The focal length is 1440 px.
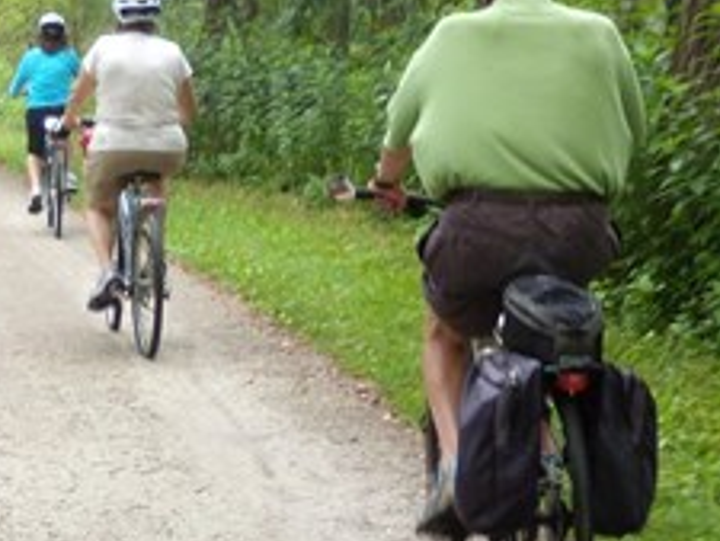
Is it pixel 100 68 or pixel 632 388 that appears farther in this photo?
pixel 100 68

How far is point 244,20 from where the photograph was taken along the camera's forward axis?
2169cm

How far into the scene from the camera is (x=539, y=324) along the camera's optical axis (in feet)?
13.3

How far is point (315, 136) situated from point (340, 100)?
477mm

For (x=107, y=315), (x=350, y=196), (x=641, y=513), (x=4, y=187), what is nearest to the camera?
(x=641, y=513)

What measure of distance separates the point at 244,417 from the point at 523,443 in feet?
10.8

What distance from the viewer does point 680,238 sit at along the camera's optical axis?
8.51m

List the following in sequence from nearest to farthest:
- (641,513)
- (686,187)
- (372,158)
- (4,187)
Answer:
(641,513)
(686,187)
(372,158)
(4,187)

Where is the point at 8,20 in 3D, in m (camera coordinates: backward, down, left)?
(-34.25, -6.12, 8.56)

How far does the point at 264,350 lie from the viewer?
875 centimetres

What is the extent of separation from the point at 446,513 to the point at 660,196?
4.13 meters

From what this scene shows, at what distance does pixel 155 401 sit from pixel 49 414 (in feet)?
1.94

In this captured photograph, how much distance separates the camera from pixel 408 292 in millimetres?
9872

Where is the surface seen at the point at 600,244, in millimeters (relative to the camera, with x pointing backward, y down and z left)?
(-4372, -78, -684)

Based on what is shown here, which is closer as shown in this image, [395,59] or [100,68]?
[100,68]

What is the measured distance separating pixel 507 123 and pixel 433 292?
0.61 metres

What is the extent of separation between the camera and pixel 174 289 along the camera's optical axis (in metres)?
10.8

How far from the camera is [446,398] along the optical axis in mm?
4884

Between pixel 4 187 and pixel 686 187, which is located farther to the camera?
pixel 4 187

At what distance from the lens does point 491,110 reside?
14.1 feet

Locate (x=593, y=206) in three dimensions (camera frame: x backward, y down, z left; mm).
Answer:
(-4364, -189, -666)

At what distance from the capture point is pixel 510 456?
410 cm

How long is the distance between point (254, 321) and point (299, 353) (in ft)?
3.44
